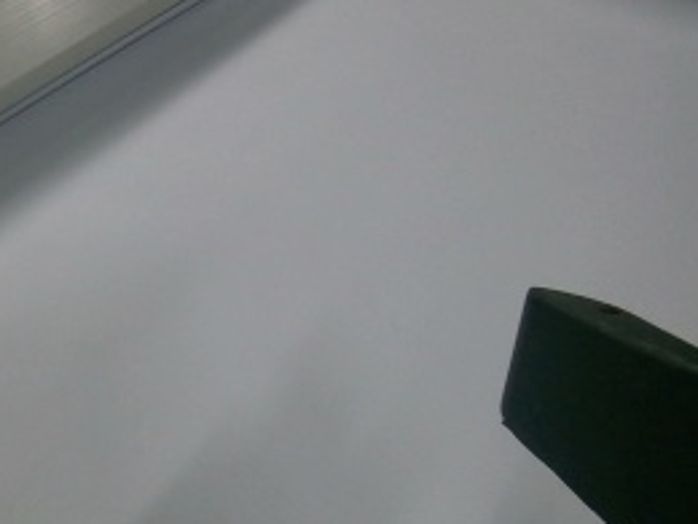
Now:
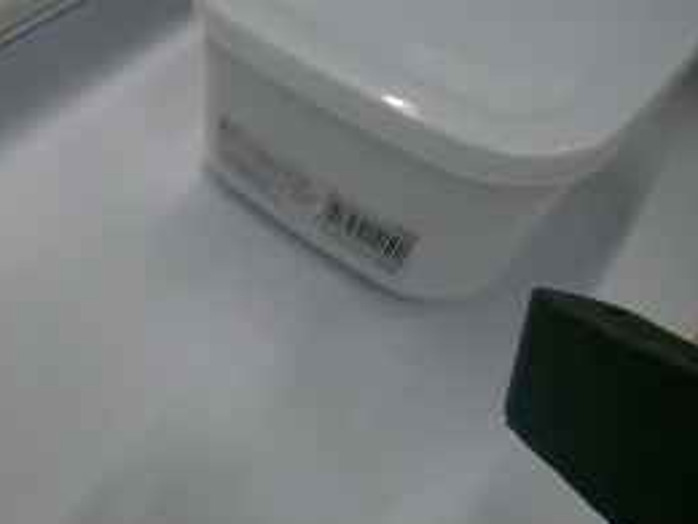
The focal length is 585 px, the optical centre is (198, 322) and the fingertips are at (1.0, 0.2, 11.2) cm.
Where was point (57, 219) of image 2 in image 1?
[100, 244]
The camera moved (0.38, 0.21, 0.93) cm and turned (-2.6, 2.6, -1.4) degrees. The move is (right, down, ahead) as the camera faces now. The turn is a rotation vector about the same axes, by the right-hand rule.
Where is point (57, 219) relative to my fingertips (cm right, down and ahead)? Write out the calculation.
Same point in image 1: (100, 244)
Lens distortion: small
With the camera's turn undone = (100, 244) rotated by (2.6, -2.6, 1.4) degrees = (74, 213)
Disparity in x = 74 − 57 = 17 px
Pixels from centre = 74 − 198 = -124 px
Depth = (focal length × move right − pixels from centre × move ahead) / disparity = (585 × 0.38 − (-124) × 0.93) / 17 = (222.3 − (-115.32)) / 17 = 337.62 / 17 = 19.9 cm
Right of the camera = (x − centre x) × depth / focal length = (57 − 198) × 19.9 / 585 = -4.8 cm
Down from the camera = (y − centre y) × depth / focal length = (219 − 322) × 19.9 / 585 = -3.5 cm
Offset = (right, down, depth) − fingertips = (-4.8, -3.5, 19.9) − (1.0, 0.2, 11.2) = (-5.8, -3.7, 8.7) cm
Between the fingers? no
